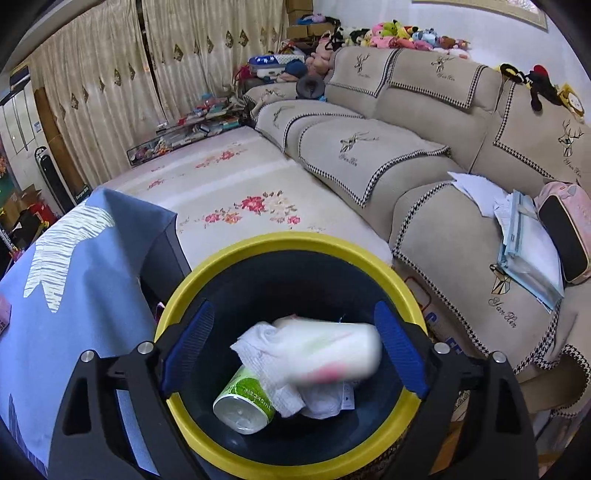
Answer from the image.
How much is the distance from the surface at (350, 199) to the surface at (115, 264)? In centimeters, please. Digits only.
87.5
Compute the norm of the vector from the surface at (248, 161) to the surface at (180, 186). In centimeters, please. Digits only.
47.5
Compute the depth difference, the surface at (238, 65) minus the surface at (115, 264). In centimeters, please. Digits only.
168.9
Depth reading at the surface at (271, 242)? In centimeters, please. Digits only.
23.0
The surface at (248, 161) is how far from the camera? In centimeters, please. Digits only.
143.2
